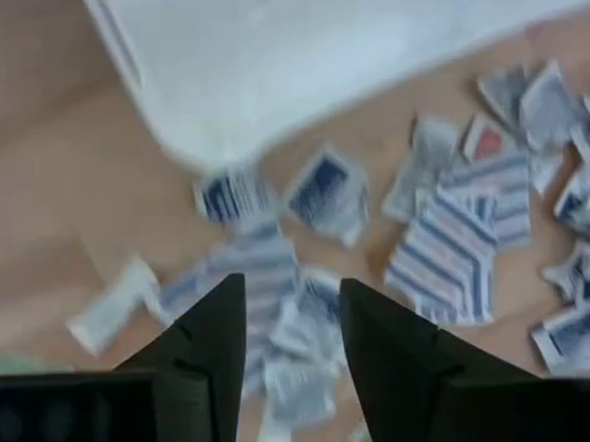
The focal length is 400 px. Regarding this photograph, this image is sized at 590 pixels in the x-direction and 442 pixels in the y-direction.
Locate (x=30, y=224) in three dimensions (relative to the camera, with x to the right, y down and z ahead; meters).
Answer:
(-0.139, 0.002, 0.197)

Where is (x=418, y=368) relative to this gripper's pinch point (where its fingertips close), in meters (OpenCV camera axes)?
(0.019, 0.004, -0.044)

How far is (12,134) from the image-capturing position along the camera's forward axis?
0.19 metres

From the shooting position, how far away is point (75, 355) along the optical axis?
0.704 feet

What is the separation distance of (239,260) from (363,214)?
0.255 ft

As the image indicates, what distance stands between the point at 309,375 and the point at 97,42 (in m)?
0.22

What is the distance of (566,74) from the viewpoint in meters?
0.26

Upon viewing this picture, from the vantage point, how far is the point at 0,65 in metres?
0.18

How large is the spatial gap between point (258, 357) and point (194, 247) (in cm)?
7.7

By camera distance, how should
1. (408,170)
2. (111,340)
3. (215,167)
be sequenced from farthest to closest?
(408,170)
(111,340)
(215,167)

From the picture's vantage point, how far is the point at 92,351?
215mm

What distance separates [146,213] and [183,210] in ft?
0.07

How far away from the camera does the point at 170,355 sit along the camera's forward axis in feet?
0.20

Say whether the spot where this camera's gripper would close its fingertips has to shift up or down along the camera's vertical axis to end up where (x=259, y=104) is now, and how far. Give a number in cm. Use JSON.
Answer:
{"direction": "up", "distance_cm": 8.2}

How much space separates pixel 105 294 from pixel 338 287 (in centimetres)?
13.3

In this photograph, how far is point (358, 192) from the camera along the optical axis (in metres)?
0.24

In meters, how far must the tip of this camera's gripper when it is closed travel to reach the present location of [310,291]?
0.13

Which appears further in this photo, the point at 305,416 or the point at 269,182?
the point at 305,416

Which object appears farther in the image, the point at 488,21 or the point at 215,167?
the point at 488,21

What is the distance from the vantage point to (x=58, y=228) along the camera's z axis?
7.91 inches

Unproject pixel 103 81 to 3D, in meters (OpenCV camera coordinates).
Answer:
(-0.097, -0.071, 0.194)

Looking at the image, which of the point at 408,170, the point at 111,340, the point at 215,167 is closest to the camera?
the point at 215,167

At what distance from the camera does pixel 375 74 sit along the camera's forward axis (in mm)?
225

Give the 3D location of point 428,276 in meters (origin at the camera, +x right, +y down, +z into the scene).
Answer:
(0.080, 0.034, 0.249)

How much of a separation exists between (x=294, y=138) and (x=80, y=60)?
0.383 ft

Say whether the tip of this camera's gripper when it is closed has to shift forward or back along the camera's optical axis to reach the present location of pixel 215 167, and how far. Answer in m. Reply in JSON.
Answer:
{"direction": "forward", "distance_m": 0.029}
